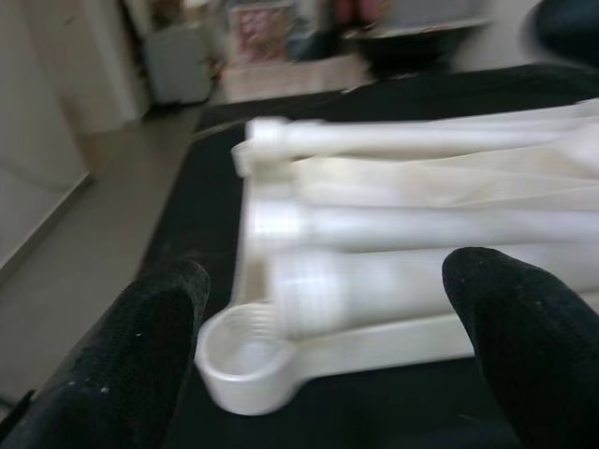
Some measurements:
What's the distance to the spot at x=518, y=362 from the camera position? Somewhere near 2.8 in.
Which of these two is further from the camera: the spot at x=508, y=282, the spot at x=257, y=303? The spot at x=257, y=303 is further away.
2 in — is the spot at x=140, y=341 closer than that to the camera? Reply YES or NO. NO
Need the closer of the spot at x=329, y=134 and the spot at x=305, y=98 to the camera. the spot at x=329, y=134
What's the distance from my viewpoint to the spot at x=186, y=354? I'd say 3.3 in.
